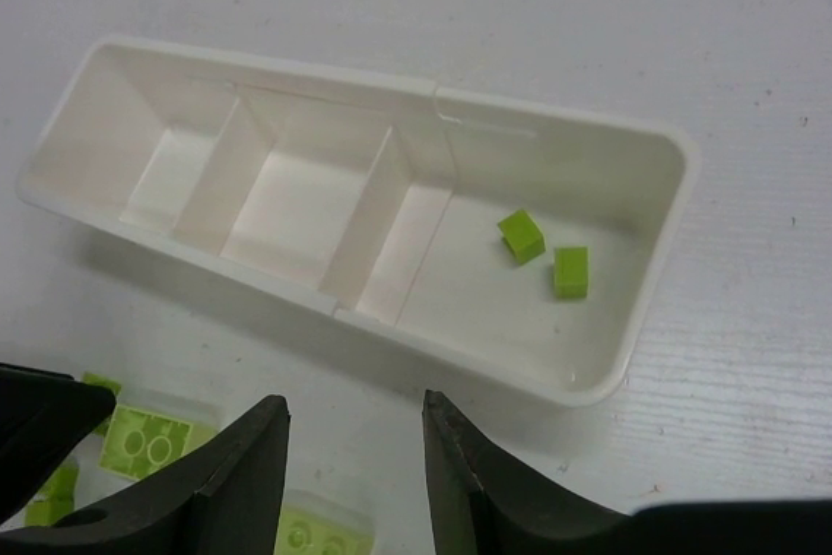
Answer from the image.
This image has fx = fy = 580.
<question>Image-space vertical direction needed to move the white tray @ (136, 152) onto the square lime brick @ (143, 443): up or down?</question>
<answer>down</answer>
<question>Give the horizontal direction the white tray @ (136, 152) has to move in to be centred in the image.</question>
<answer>right</answer>
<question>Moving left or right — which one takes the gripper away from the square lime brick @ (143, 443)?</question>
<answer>right</answer>
